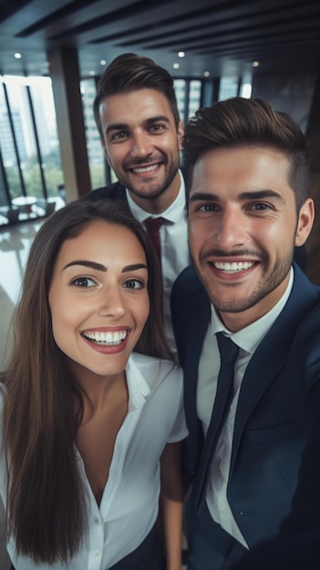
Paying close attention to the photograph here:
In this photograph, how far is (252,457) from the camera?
106 cm

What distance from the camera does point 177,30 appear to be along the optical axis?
14.6ft

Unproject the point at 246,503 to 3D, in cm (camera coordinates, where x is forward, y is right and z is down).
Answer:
(114, 31, 77)

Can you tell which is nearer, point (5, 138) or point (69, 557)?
point (69, 557)

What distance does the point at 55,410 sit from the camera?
113 centimetres

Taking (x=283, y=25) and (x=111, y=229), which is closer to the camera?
(x=111, y=229)

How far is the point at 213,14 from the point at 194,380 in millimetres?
3960

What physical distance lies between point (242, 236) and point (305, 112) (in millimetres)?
7306

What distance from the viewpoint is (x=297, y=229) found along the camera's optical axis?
1104 mm

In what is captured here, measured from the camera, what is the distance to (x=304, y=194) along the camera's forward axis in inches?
43.5

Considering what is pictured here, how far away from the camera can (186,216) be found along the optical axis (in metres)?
2.16

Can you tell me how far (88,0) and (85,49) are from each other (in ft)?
9.61

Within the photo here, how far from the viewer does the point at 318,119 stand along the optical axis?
670cm

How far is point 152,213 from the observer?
2102 millimetres

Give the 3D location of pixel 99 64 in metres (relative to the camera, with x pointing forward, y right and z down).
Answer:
(7.30, -1.36, -5.01)

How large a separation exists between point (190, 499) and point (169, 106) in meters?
2.26

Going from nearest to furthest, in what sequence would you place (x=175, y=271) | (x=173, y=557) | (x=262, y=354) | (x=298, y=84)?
(x=262, y=354) → (x=173, y=557) → (x=175, y=271) → (x=298, y=84)

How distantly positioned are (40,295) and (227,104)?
910 mm

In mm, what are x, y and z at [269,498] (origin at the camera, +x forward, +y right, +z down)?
(1091, 371, 725)

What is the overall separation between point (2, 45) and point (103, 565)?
6.99 metres

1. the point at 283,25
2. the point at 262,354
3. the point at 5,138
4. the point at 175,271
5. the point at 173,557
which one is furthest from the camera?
the point at 5,138

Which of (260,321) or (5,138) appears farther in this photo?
(5,138)

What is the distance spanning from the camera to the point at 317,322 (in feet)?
3.18
